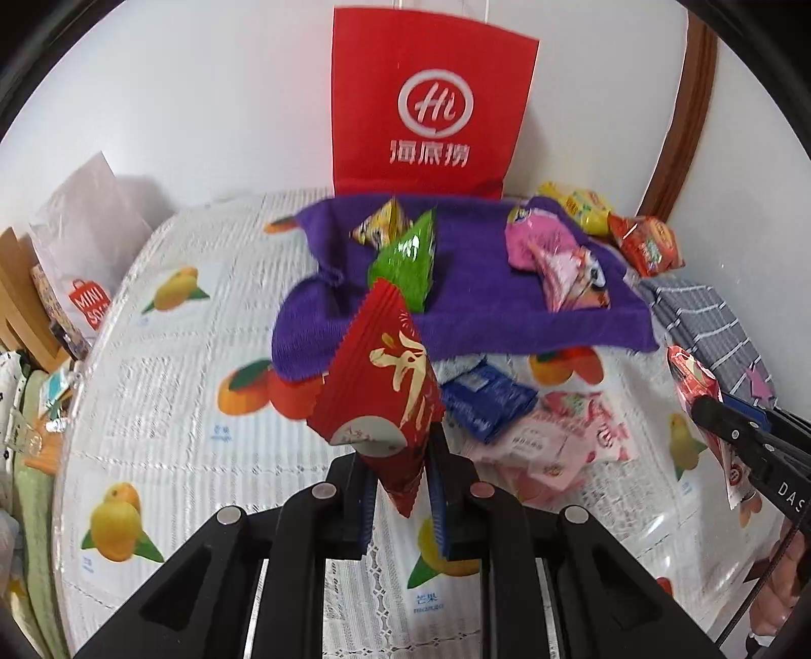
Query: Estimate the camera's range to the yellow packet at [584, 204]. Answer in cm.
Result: 38.0 centimeters
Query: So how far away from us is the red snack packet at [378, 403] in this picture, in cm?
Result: 7.5 centimeters
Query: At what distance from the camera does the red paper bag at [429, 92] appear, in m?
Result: 0.245 meters
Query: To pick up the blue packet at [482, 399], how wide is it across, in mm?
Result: 45 millimeters
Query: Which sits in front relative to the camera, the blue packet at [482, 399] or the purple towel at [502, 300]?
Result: The blue packet
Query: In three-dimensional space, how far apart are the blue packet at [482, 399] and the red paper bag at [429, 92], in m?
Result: 0.312 meters
